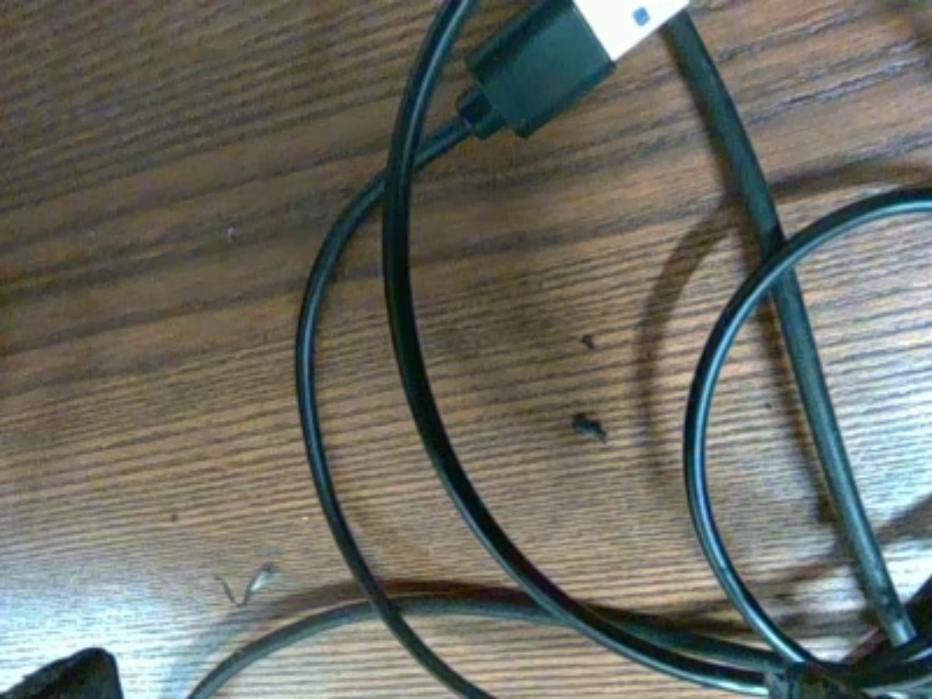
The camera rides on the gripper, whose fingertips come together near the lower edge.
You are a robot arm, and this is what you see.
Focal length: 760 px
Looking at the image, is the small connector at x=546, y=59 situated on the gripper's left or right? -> Easy: right.
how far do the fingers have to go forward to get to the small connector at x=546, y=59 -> Still 0.053 meters.
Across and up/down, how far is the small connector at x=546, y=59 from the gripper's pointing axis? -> Shift 0.013 meters right and 0.073 meters up.
